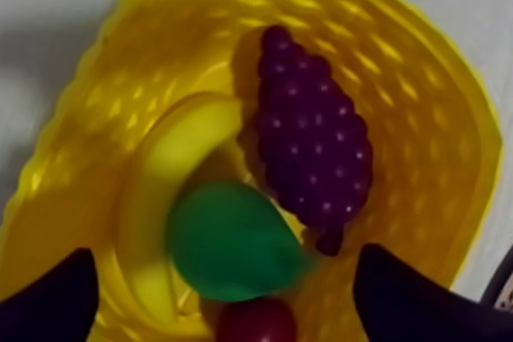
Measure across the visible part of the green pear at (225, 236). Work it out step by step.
True size ≈ 6.9 cm
Edges: (195, 188), (262, 295)
Size in pixels = √((262 - 195)² + (295 - 188)²) = 126 px
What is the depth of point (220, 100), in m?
0.243
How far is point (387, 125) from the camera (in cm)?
22.6
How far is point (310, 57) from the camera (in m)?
0.233
